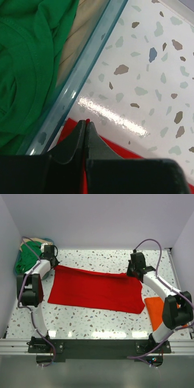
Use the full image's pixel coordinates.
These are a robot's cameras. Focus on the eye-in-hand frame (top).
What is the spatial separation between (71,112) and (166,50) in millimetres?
165

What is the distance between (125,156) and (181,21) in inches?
8.48

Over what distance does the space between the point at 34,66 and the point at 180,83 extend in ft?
0.680

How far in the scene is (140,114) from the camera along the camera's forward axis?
227 millimetres

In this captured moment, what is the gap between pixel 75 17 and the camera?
15.0 centimetres

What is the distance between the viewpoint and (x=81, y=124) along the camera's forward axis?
131mm

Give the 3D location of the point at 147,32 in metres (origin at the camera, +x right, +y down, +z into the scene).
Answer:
(0.073, -0.092, 0.226)

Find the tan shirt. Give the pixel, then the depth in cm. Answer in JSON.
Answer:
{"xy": [81, 32], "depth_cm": 15.9}

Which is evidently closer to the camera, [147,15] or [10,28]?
[10,28]

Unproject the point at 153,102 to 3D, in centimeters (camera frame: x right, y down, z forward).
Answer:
(8.2, 0.9, 23.0)

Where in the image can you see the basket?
[85,69]

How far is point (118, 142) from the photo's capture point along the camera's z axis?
22.1 cm

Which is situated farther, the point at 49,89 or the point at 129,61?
the point at 129,61

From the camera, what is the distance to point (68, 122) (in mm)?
205

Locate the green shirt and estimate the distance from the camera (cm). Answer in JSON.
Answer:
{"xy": [12, 65], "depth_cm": 13.8}

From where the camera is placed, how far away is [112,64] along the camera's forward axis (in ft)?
0.711

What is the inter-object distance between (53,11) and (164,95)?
184 mm

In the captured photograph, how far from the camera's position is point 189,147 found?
0.245 metres

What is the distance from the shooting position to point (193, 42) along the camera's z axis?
0.242m

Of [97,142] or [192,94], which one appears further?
[192,94]
